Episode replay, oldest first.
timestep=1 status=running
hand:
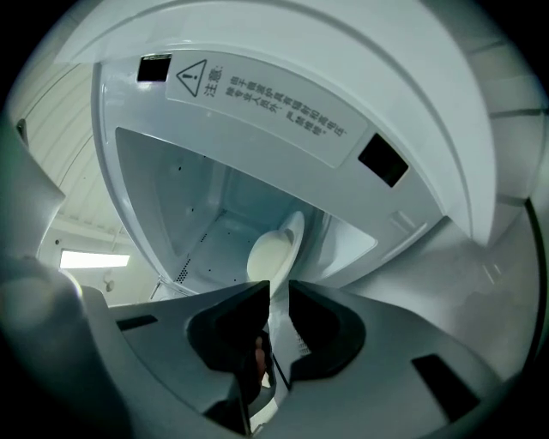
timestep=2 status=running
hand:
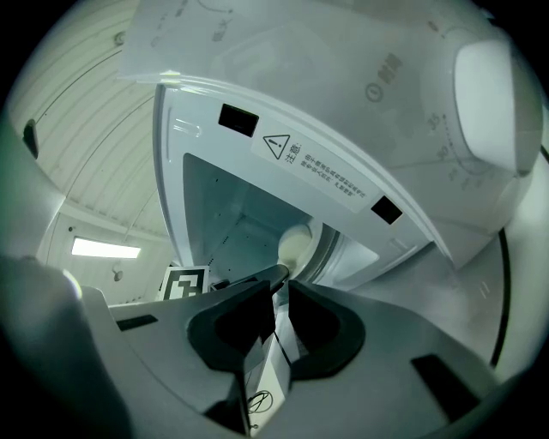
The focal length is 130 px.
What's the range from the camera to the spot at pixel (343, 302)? Approx. 6.1 cm
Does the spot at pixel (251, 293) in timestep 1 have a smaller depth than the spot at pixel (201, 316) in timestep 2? No
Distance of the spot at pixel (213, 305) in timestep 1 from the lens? Approx. 5.8 cm
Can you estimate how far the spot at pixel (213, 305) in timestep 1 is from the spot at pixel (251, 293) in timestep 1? Approx. 2.7 cm
